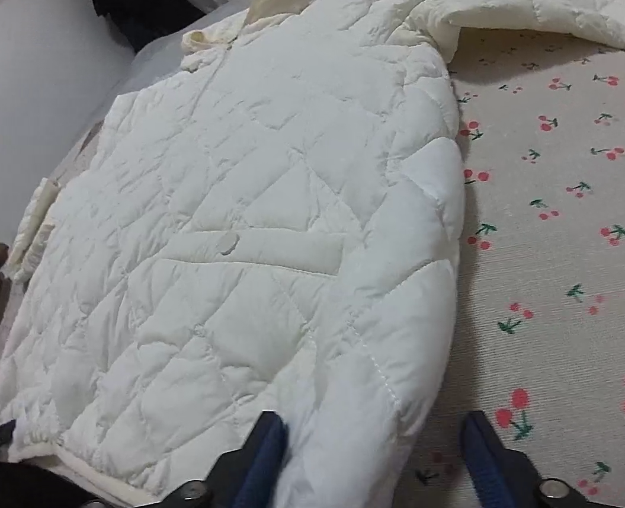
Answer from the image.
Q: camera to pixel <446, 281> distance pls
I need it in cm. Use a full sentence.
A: The depth of pixel <446, 281> is 11.3cm.
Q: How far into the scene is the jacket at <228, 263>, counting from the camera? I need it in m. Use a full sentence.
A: In this image, the depth of the jacket at <228, 263> is roughly 0.185m.
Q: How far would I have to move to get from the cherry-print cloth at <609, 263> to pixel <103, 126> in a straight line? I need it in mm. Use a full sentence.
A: Measured in 3D, the distance from the cherry-print cloth at <609, 263> to pixel <103, 126> is 638mm.
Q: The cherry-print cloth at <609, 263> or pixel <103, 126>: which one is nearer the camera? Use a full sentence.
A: Of pixel <103, 126> and the cherry-print cloth at <609, 263>, the one nearer the lens is the cherry-print cloth at <609, 263>.
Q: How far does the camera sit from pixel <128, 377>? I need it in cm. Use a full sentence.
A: The distance between the lens and pixel <128, 377> is 17.3cm.
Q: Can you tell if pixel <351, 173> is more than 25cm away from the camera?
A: no
